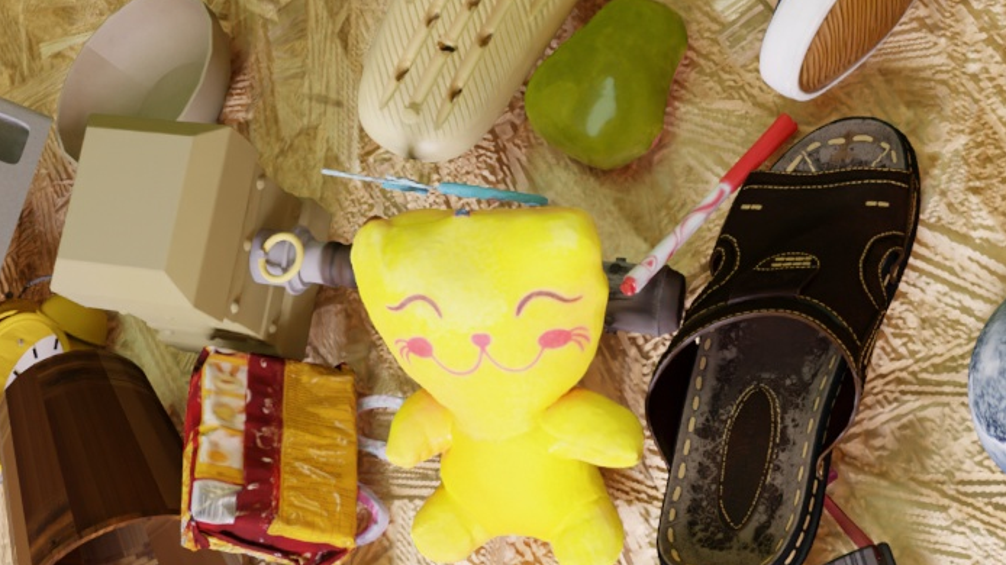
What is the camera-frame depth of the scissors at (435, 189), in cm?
79.5
